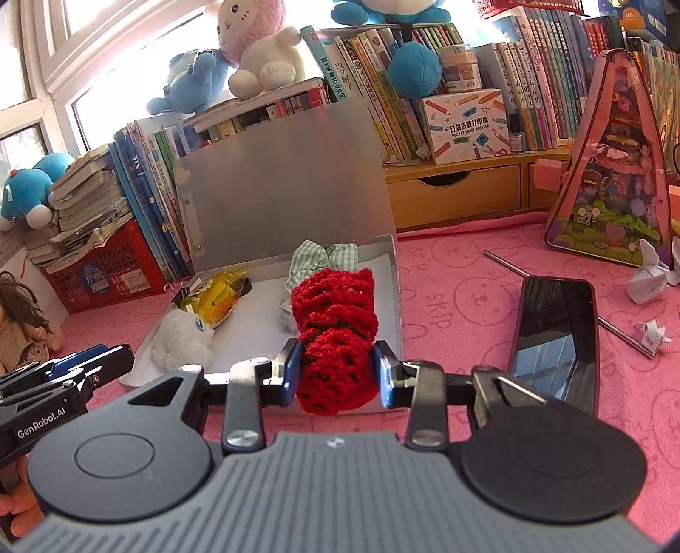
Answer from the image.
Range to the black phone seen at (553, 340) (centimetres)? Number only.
21.2

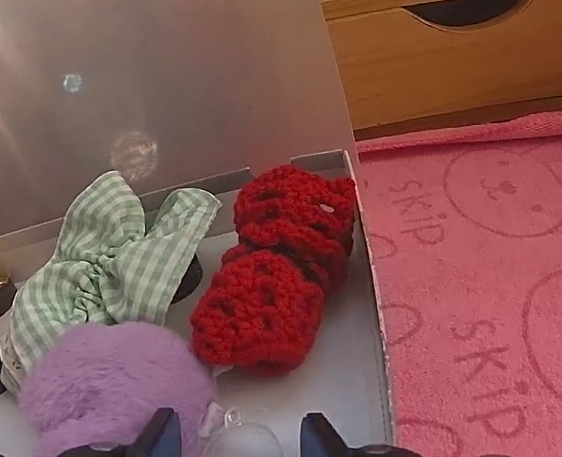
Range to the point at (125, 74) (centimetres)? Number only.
27.8

